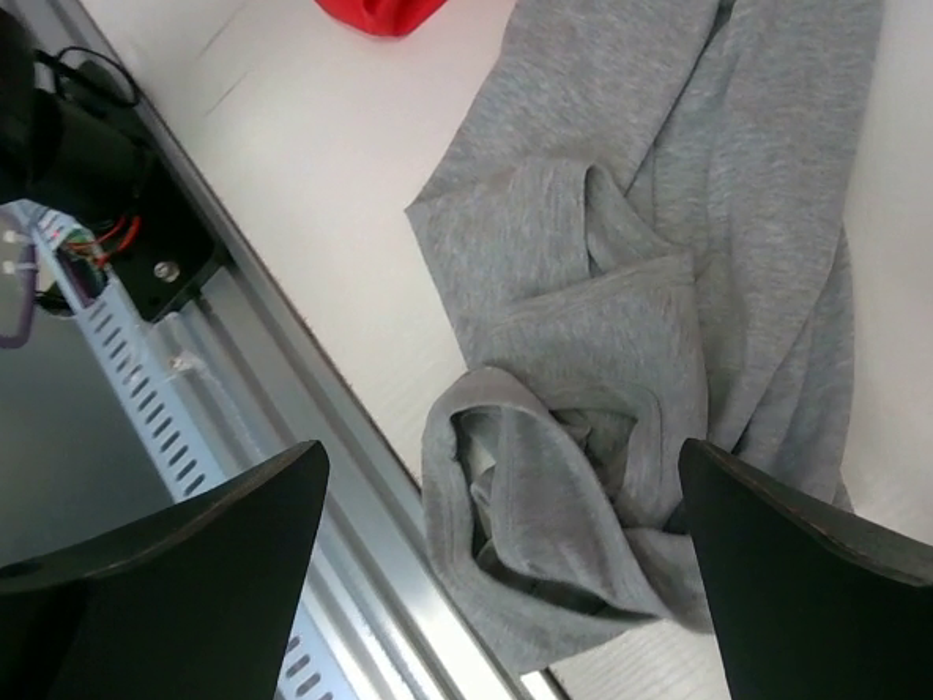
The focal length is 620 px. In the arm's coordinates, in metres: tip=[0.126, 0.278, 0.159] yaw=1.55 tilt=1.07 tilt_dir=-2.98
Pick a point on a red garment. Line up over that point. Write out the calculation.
Red garment: at (386, 24)
Going straight down, the gripper lands at: (586, 470)
Offset right in the image ≈ -0.112 m
Offset up in the image ≈ 0.248 m
Image right, in the arm's axes = (cos(yaw), sin(yaw)) = (cos(1.55), sin(1.55)) = (0.021, 1.000)
Image up, in the arm's axes = (-sin(yaw), cos(yaw)) = (-1.000, 0.021)
Move = offset right · image right + offset up · image up = -0.112 · (0.021, 1.000) + 0.248 · (-1.000, 0.021) = (-0.250, -0.107) m
New position = tip + move = (0.126, 0.278) + (-0.250, -0.107) = (-0.124, 0.171) m
Distance to move = √((-0.250)² + (-0.107)²) = 0.272 m
Lined up to begin with (within 0.02 m)? 0.272 ≥ 0.02, so no
